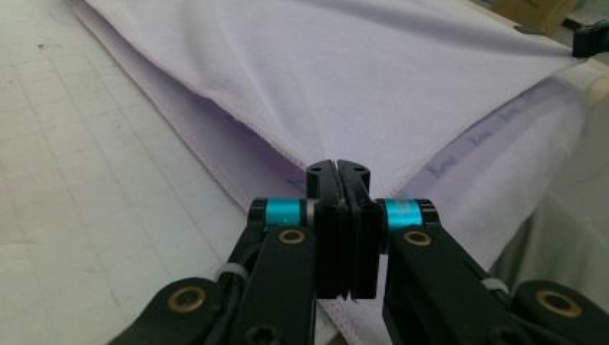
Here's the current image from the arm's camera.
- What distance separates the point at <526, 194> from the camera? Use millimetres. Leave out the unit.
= 209
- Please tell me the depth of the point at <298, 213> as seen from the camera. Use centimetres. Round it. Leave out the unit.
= 9
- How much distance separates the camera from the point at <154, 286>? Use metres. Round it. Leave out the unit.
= 0.12
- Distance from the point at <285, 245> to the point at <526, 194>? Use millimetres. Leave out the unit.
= 208
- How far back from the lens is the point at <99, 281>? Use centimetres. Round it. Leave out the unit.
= 12
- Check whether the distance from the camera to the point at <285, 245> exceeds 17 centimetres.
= no
